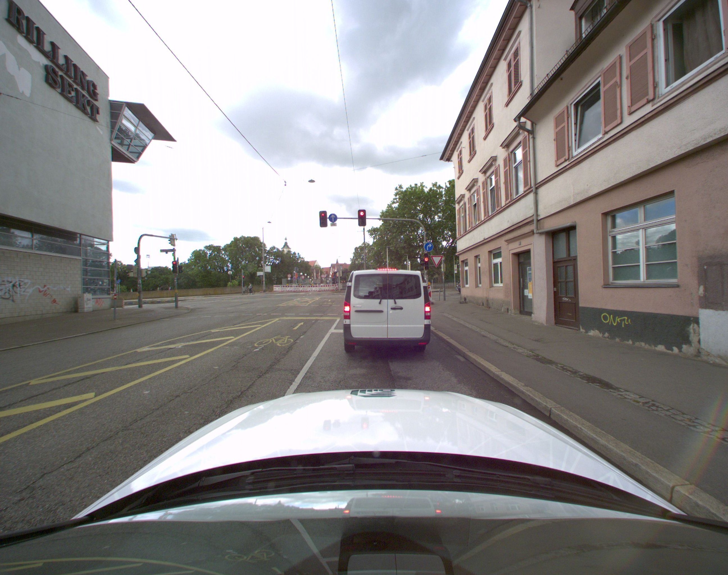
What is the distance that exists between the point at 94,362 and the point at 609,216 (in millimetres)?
12123

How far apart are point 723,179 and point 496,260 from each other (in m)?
8.94

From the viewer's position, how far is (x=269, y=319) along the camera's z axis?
38.5 feet

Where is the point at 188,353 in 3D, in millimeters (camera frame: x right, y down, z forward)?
(-4108, 1526, 6213)

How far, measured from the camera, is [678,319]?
17.0ft

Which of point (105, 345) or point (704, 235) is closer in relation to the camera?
point (704, 235)

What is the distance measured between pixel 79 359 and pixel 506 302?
13.8 metres

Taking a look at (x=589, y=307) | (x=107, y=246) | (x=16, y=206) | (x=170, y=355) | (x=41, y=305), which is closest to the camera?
(x=170, y=355)

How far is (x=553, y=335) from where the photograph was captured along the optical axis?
24.0 ft

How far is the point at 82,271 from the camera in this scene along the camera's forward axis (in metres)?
17.0

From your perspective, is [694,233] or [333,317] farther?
[333,317]

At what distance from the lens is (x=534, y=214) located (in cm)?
933

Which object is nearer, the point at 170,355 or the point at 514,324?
the point at 170,355

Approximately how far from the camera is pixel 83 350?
700 cm

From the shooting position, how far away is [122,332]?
9889mm

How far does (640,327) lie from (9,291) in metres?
23.8

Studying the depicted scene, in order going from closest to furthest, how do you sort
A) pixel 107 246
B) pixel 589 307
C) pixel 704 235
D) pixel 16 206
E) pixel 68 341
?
pixel 704 235 < pixel 589 307 < pixel 68 341 < pixel 16 206 < pixel 107 246

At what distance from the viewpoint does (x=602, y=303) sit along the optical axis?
22.6ft

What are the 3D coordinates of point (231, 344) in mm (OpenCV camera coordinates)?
(-3628, 1510, 7163)

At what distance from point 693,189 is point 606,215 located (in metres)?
1.91

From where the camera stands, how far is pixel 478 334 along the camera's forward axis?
7.84m

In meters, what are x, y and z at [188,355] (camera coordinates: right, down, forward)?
(-3.99, 1.52, 6.00)

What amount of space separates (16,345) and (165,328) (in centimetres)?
361
